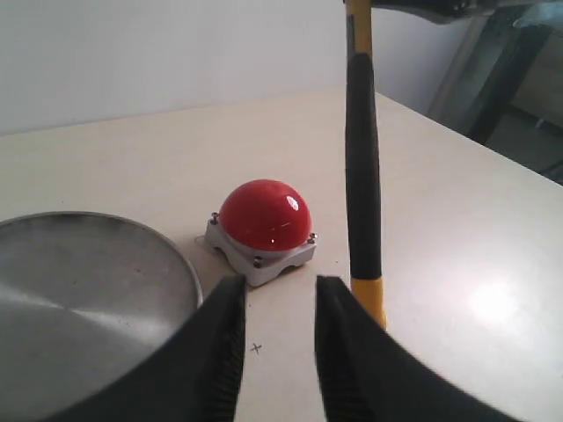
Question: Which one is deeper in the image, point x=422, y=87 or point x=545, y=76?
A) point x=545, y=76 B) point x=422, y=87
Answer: A

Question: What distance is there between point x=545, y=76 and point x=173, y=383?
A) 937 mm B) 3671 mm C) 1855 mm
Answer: B

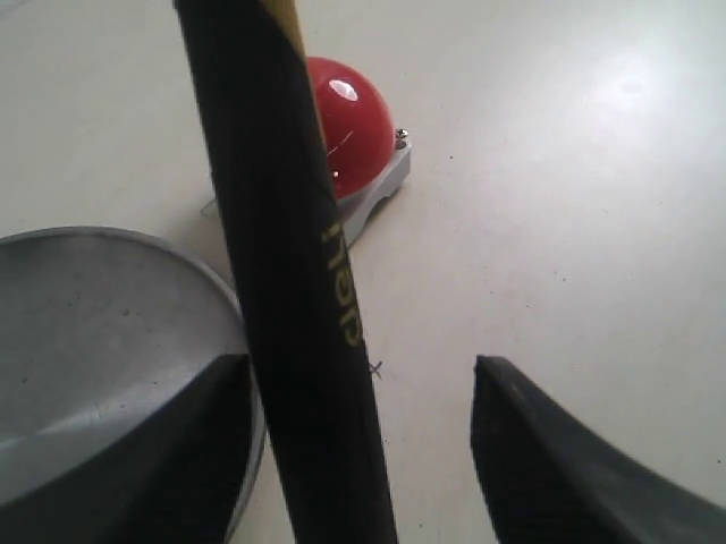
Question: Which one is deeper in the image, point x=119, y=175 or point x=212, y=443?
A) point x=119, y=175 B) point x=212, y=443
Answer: A

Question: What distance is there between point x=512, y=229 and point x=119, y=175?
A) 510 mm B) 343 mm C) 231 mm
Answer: C

